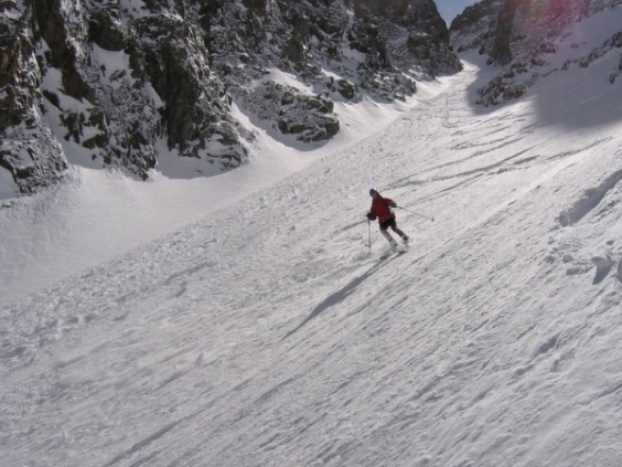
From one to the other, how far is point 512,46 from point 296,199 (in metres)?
49.2

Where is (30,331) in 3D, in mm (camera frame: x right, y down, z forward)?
(-6148, 2150, 10342)

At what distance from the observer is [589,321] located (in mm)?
4147

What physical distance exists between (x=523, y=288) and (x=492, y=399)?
74.3 inches

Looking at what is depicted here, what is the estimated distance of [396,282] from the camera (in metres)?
7.72

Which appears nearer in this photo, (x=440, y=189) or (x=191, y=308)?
(x=191, y=308)

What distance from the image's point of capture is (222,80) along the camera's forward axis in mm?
31107

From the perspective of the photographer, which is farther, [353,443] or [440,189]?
[440,189]

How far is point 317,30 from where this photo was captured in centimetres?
4485

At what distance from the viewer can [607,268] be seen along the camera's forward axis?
15.5ft

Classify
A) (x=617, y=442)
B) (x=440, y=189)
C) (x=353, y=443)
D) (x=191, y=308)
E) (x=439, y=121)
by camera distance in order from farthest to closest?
(x=439, y=121) > (x=440, y=189) > (x=191, y=308) > (x=353, y=443) > (x=617, y=442)

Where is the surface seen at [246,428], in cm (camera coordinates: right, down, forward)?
(-73, 220, 530)

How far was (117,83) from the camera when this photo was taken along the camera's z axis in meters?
22.5

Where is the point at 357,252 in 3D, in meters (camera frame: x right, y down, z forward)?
(1.06, 0.42, 10.57)

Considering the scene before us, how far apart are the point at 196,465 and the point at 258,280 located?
5620 millimetres

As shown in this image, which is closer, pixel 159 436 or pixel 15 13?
pixel 159 436

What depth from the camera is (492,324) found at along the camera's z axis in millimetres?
5021

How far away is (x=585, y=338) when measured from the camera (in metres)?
3.96

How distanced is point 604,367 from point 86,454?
19.2 ft

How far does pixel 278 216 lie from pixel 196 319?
720cm

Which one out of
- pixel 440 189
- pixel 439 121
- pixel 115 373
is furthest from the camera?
pixel 439 121

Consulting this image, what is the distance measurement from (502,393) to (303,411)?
219 cm

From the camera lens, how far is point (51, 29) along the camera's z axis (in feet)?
66.0
